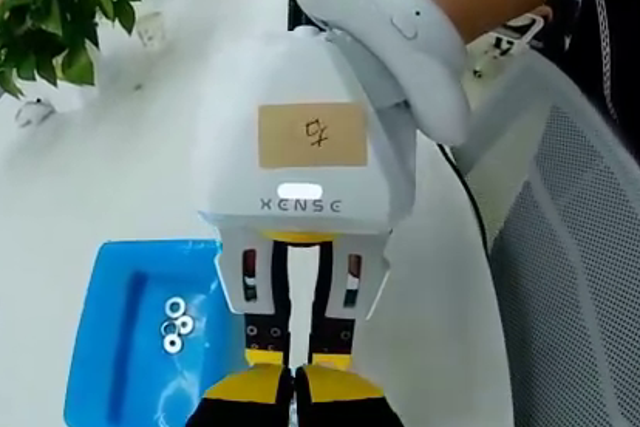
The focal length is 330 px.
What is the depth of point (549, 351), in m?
0.216
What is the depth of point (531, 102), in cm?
26.0
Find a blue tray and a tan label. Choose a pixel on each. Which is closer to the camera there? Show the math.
Blue tray: pixel (135, 393), depth ≈ 22.7 cm
Tan label: pixel (300, 135), depth ≈ 7.6 cm
Comparison: 7.6 < 22.7
Answer: tan label
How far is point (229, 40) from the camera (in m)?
0.588
